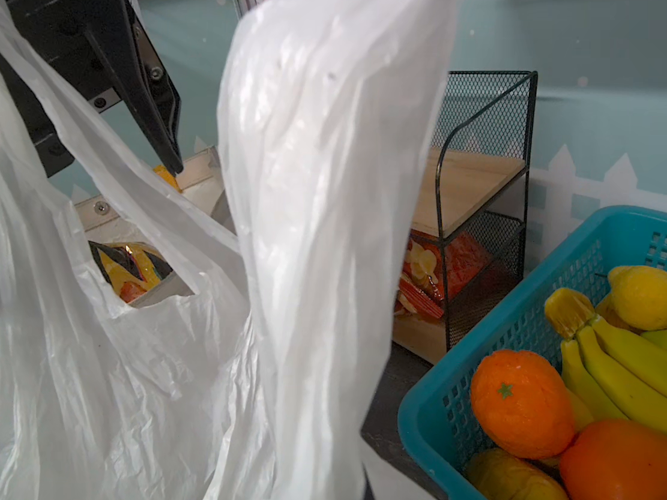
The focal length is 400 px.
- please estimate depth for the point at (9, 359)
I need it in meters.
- About 0.146 metres
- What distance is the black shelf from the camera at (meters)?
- About 0.392 metres
